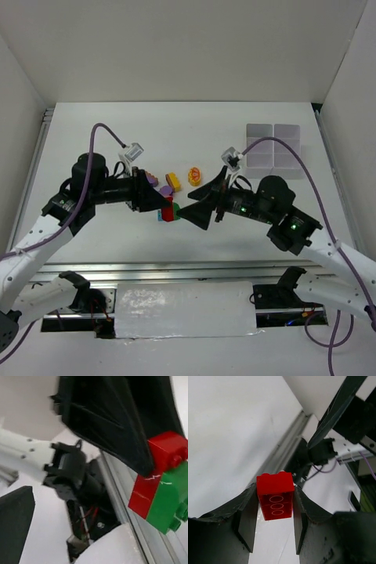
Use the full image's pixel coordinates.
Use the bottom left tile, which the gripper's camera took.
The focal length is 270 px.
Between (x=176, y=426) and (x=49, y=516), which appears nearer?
(x=176, y=426)

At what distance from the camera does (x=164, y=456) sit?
179mm

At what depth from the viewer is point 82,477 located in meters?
0.514

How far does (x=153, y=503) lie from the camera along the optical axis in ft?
0.644

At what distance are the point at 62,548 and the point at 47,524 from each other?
0.309ft

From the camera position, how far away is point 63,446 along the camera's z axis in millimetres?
507

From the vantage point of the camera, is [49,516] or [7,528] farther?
[49,516]

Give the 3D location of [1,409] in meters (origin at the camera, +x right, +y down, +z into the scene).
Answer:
(-0.251, -0.167, 0.766)

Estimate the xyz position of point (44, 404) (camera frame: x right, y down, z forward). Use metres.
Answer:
(-0.138, -0.185, 0.775)

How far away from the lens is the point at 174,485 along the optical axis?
0.595 feet

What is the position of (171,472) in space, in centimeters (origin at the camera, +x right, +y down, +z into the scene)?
(5.3, 0.2, 18.4)

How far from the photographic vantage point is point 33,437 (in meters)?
0.844

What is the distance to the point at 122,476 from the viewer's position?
591 mm

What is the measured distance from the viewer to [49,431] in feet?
2.755

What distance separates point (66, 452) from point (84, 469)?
0.049 metres

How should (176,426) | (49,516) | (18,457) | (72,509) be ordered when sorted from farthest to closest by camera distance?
(49,516) > (72,509) > (18,457) > (176,426)

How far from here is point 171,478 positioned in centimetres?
18.2

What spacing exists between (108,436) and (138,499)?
0.172 ft

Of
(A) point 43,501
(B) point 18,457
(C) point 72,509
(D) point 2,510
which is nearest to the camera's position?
(D) point 2,510

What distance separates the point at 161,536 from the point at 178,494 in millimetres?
307

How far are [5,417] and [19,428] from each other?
52 mm

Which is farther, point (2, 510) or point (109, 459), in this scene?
point (109, 459)

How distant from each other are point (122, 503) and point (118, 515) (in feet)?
0.104
